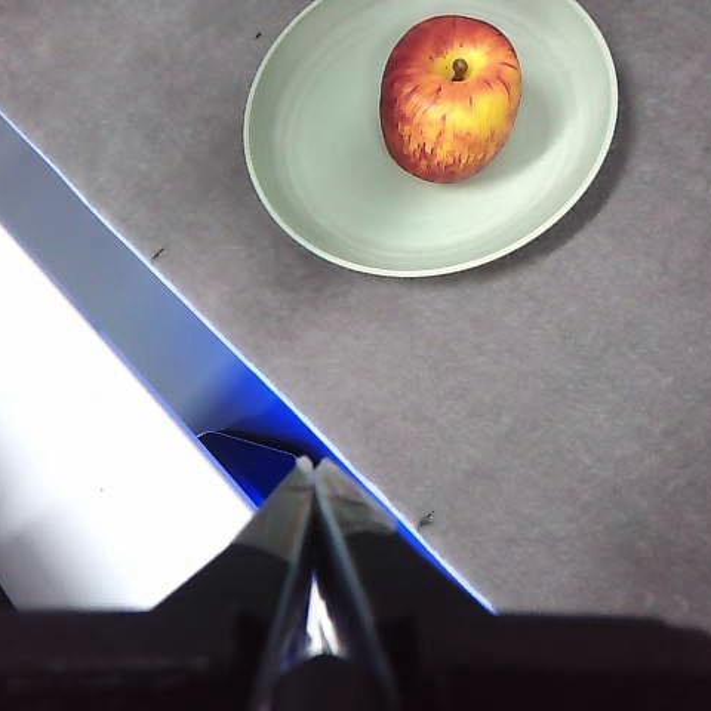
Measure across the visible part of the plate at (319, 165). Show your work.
True span: about 19.6 cm
Edge pixels: (243, 139), (611, 139)
Span in the image = 611 - 243 = 368 px
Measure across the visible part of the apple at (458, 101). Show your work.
True span: about 6.7 cm
Edge pixels: (382, 82), (516, 116)
Span in the image = sqrt((516 - 382)^2 + (116 - 82)^2) = 138 px
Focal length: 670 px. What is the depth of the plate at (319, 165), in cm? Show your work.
Depth = focal length * true span / span in the image = 670 * 19.6 / 368 = 35.7 cm
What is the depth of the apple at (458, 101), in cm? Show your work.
Depth = focal length * true span / span in the image = 670 * 6.7 / 138 = 32.5 cm
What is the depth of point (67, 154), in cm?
43.6
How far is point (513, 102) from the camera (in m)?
0.32
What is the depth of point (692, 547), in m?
0.30
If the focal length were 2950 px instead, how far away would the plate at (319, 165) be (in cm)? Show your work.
Depth = focal length * true span / span in the image = 2950 * 19.6 / 368 = 157.1 cm
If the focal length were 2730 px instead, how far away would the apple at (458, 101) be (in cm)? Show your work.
Depth = focal length * true span / span in the image = 2730 * 6.7 / 138 = 132.5 cm
